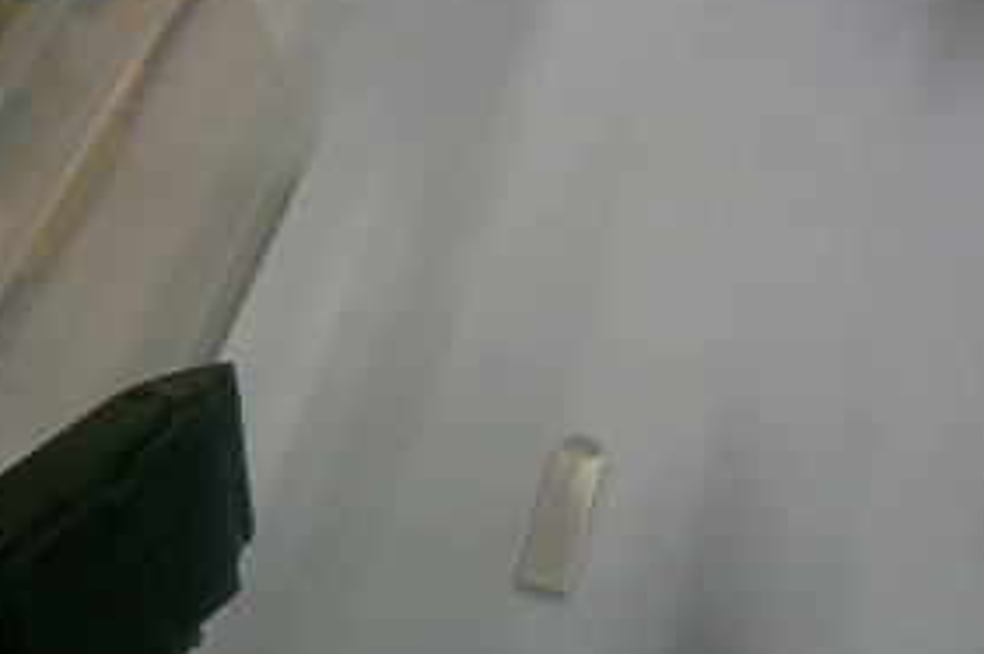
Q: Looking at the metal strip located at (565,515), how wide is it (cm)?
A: 1.4cm
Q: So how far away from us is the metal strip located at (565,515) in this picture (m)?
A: 0.185m
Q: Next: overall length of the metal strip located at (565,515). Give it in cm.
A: 3.9cm
